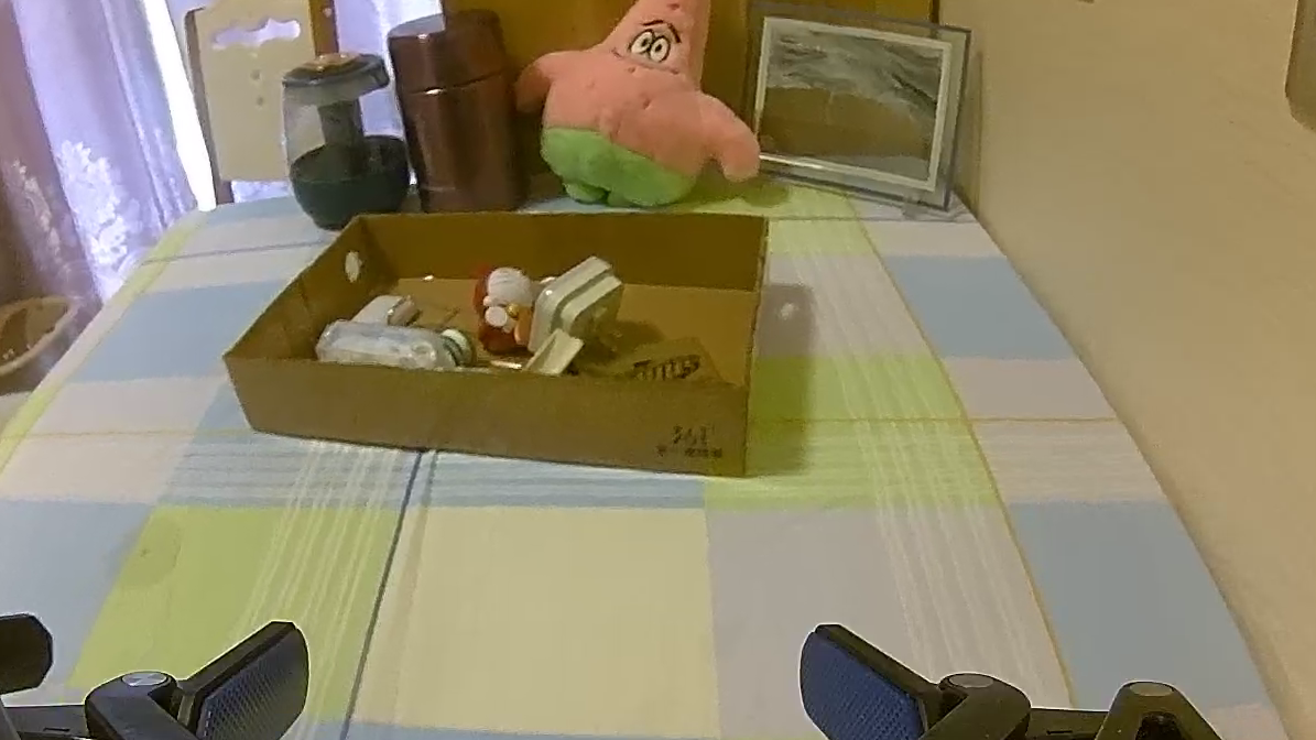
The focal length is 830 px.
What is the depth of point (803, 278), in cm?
62.1
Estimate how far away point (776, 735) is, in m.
0.33
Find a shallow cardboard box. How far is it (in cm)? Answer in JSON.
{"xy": [492, 424], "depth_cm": 47.9}
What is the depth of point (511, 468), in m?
0.49
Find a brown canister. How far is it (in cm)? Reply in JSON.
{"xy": [456, 110], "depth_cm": 70.5}
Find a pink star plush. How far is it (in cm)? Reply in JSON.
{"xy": [635, 88], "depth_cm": 66.7}
